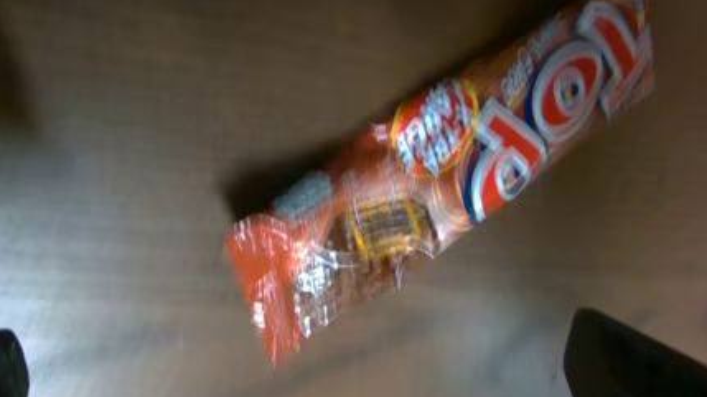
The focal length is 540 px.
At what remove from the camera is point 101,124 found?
12.8 cm

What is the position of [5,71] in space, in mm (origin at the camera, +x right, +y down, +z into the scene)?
(-80, -29, 113)

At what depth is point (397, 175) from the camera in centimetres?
17.0

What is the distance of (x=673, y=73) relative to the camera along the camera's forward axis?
244 mm

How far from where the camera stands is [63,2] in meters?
0.114

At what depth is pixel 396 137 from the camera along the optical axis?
0.564 ft

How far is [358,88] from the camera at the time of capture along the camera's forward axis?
0.539ft

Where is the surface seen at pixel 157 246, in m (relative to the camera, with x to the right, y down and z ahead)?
(-0.056, 0.014, 0.148)

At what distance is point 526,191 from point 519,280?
0.139 feet

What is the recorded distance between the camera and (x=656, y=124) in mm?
251

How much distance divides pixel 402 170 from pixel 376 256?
0.028m

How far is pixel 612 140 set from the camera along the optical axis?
23.9cm

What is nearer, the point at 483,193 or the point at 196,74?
the point at 196,74

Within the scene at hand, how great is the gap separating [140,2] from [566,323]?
0.781ft

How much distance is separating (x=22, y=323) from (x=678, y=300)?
0.325 m

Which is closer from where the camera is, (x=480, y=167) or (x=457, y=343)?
(x=480, y=167)

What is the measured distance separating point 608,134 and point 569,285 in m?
0.072

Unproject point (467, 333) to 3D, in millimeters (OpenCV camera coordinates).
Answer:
(47, 57, 236)

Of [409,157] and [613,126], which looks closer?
[409,157]

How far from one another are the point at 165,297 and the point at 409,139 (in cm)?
8.9

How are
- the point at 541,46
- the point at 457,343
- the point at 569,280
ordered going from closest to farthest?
1. the point at 541,46
2. the point at 457,343
3. the point at 569,280

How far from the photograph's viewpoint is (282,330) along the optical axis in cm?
16.4

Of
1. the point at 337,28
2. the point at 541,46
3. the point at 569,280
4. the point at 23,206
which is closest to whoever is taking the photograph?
the point at 23,206
